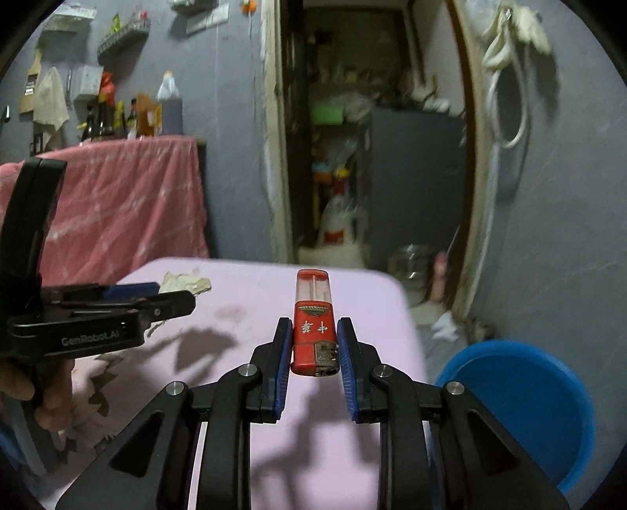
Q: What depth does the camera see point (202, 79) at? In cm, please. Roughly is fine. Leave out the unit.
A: 57
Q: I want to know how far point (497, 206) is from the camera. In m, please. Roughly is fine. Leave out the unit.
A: 0.63
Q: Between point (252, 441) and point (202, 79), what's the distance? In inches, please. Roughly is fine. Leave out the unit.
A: 36
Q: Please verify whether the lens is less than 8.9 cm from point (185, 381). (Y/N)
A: N.
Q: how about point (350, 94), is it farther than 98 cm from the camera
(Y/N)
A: Y.
